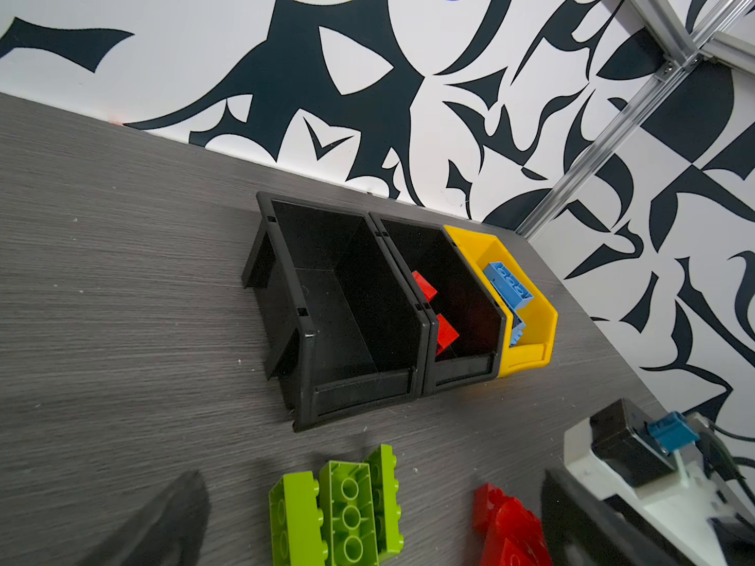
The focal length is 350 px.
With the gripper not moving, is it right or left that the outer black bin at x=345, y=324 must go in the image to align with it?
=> right
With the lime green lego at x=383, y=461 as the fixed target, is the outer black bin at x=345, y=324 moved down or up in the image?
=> down
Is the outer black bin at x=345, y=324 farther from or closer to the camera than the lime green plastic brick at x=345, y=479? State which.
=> farther
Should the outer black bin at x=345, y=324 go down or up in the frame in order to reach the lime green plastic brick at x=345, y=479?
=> down
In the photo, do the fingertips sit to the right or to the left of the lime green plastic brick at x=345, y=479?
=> right
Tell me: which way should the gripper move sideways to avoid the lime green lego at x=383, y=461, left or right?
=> left
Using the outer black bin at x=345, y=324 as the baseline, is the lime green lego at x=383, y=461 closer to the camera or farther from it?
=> closer
